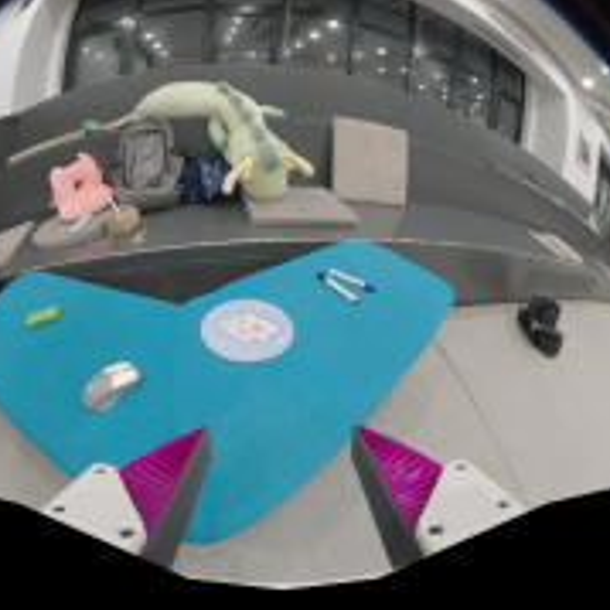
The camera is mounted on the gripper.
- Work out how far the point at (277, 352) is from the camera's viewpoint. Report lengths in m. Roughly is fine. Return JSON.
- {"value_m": 0.6}
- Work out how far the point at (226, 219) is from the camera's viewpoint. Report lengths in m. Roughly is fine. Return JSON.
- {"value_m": 1.1}
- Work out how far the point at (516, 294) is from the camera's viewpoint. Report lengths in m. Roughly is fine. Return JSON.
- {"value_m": 1.7}
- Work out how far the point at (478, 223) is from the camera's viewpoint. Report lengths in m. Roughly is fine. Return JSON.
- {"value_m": 1.7}
